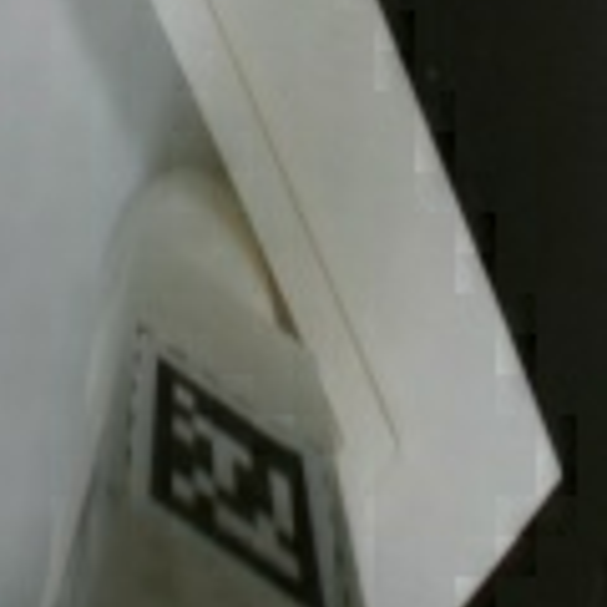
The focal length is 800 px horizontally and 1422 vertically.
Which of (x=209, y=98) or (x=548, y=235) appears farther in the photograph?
(x=548, y=235)

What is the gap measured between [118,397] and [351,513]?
57mm

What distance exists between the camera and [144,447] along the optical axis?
86 millimetres

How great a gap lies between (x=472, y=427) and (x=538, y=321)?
0.038 m

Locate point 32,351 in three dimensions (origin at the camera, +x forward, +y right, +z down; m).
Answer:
(0.152, -0.053, 0.005)

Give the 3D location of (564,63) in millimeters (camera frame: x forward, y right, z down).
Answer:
(158, 50, -26)

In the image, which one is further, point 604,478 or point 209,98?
point 604,478

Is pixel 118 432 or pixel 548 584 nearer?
pixel 118 432

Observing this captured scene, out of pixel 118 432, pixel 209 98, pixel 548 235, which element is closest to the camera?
pixel 118 432

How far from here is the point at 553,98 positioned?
0.159m

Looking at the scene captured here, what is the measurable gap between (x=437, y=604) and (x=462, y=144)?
50 millimetres

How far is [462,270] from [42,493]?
0.280 ft

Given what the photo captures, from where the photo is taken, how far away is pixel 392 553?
139mm

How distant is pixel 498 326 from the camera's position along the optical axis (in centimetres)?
13.4

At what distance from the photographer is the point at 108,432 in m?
0.085

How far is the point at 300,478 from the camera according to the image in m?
0.101

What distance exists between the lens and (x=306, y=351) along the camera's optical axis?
127mm

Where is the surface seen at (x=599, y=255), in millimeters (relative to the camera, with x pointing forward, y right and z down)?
(167, 59, -6)

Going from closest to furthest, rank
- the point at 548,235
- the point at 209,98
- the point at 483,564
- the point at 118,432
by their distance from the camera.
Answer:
the point at 118,432 < the point at 209,98 < the point at 483,564 < the point at 548,235

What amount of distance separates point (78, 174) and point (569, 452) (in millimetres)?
105

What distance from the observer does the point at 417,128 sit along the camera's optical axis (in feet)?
0.406

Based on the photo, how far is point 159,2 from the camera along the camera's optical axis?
0.118m
